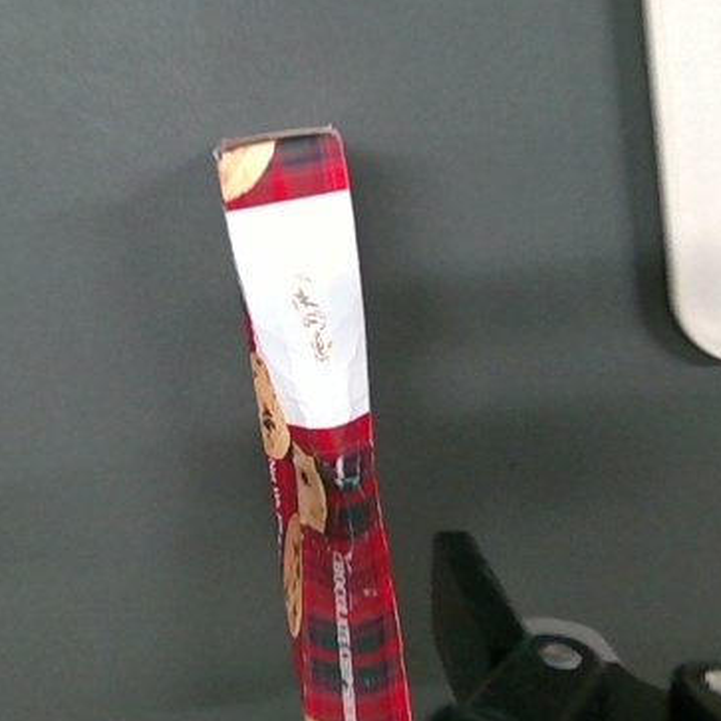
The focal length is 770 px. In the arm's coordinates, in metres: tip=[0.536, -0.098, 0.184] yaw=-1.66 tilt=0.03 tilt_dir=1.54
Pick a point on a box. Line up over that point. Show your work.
Box: at (306, 402)
Spot straight below the gripper: (240, 344)
Offset right in the picture ≈ 0.026 m
Offset up in the picture ≈ 0.003 m
Picture right, in the arm's axes = (cos(yaw), sin(yaw)) = (cos(-1.66), sin(-1.66)) = (-0.089, -0.996)
Picture up, in the arm's axes = (-sin(yaw), cos(yaw)) = (0.996, -0.089)
Move = offset right × picture right + offset up × picture up = 0.026 × (-0.089, -0.996) + 0.003 × (0.996, -0.089) = (0.001, -0.026) m
New position = tip + move = (0.536, -0.098) + (0.001, -0.026) = (0.537, -0.124) m
Length of the move = √(0.001² + (-0.026)²) = 0.026 m
Lined up before moving (within 0.02 m)? 0.026 ≥ 0.02, so no
